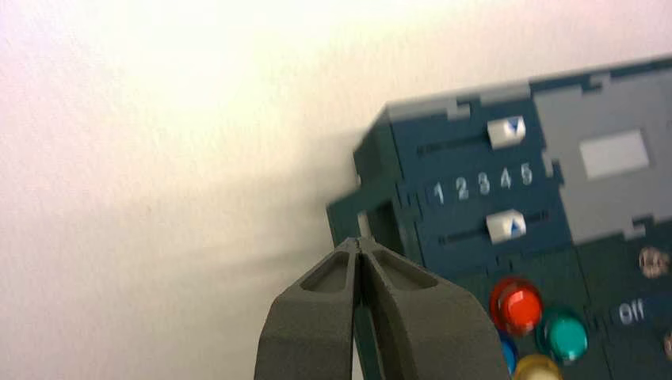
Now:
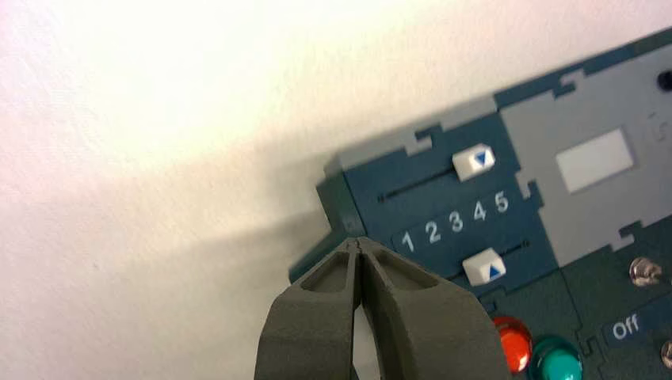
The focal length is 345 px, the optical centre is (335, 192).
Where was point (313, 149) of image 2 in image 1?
[356, 120]
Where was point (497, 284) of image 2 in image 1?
[515, 247]
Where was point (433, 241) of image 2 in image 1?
[461, 196]
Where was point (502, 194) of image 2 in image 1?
[528, 165]
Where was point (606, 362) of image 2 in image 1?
[610, 341]
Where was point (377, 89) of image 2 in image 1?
[419, 79]
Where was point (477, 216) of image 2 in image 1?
[503, 181]
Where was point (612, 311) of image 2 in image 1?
[620, 293]
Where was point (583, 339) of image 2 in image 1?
[590, 314]
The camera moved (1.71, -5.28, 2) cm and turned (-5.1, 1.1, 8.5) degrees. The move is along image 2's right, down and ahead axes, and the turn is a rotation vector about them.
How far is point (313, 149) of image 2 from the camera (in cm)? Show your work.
Match in image 1: (356, 120)
Lens distortion: small
With the camera's turn undone = (356, 120) rotated by (5.1, -1.1, -8.5) degrees = (336, 86)
Disparity in y = 86 − 149 = -63 px
Pixels from centre = 86 − 192 = -106 px
Depth = (focal length × move down − pixels from centre × move ahead) / disparity = (345 × (-5.28) − (-106) × 2) / (-63) = (-1821.6 − (-212)) / (-63) = -1609.6 / (-63) = 25.5 cm
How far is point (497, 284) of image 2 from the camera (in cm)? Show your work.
Match in image 1: (515, 247)
Lens distortion: small
With the camera's turn undone = (515, 247) rotated by (5.1, -1.1, -8.5) degrees = (509, 189)
Disparity in y = 189 − 284 = -95 px
Pixels from centre = 189 − 192 = -3 px
Depth = (focal length × move down − pixels from centre × move ahead) / disparity = (345 × (-5.28) − (-3) × 2) / (-95) = (-1821.6 − (-6)) / (-95) = -1815.6 / (-95) = 19.1 cm
